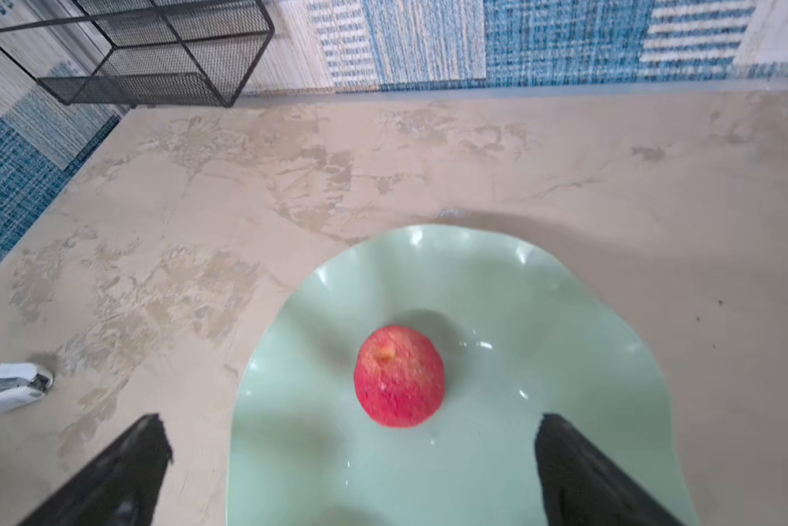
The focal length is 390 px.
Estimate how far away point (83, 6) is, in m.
0.575
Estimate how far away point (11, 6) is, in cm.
58.3
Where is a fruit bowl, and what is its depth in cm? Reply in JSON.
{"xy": [347, 492], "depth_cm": 24.4}
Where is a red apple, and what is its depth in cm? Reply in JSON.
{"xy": [401, 369], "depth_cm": 23.0}
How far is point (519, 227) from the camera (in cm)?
31.6
